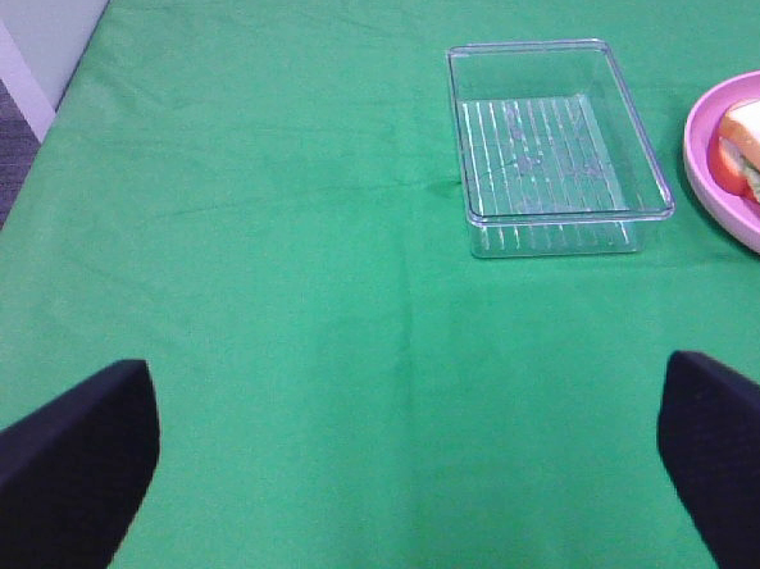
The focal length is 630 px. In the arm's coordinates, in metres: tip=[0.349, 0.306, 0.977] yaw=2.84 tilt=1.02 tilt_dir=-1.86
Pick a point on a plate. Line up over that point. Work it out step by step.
Plate: pixel (738, 215)
Going straight down, the gripper lands: below the image
Error right in the image ≈ 0.227 m
Error up in the image ≈ 0.227 m
Image right, in the arm's axes = (cos(yaw), sin(yaw)) = (cos(2.84), sin(2.84)) = (-0.955, 0.297)
Image up, in the arm's axes = (-sin(yaw), cos(yaw)) = (-0.297, -0.955)
Move = error right * image right + error up * image up = 0.227 * (-0.955, 0.297) + 0.227 * (-0.297, -0.955) = (-0.284, -0.149) m
New position = tip + move = (0.349, 0.306) + (-0.284, -0.149) = (0.065, 0.157) m
Distance to move = sqrt((-0.284)^2 + (-0.149)^2) = 0.321 m
Lined up before moving (within 0.02 m)? 0.321 >= 0.02, so no
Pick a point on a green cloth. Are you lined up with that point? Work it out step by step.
Green cloth: pixel (237, 217)
Going straight down, the gripper lands: below the image
Error right in the image ≈ -0.126 m
Error up in the image ≈ 0.249 m
Image right, in the arm's axes = (cos(yaw), sin(yaw)) = (cos(2.84), sin(2.84)) = (-0.955, 0.297)
Image up, in the arm's axes = (-sin(yaw), cos(yaw)) = (-0.297, -0.955)
Move = error right * image right + error up * image up = -0.126 * (-0.955, 0.297) + 0.249 * (-0.297, -0.955) = (0.046, -0.275) m
New position = tip + move = (0.349, 0.306) + (0.046, -0.275) = (0.395, 0.031) m
Distance to move = sqrt(0.046^2 + (-0.275)^2) = 0.279 m
Lined up (within 0.02 m)? 0.279 >= 0.02, so no
